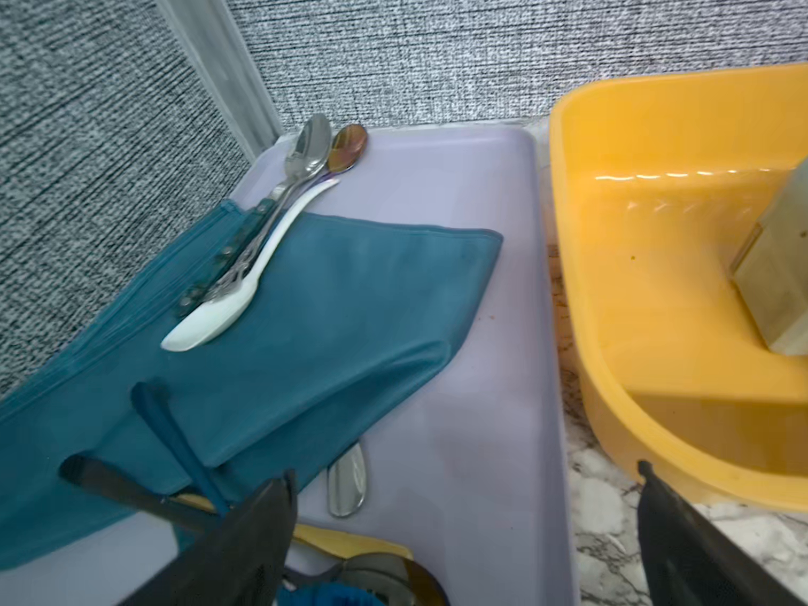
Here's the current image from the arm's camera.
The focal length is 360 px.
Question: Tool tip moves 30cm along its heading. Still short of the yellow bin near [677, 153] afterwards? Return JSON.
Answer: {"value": false}

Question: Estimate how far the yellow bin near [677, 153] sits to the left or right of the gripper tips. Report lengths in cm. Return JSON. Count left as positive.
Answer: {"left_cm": -16.5}

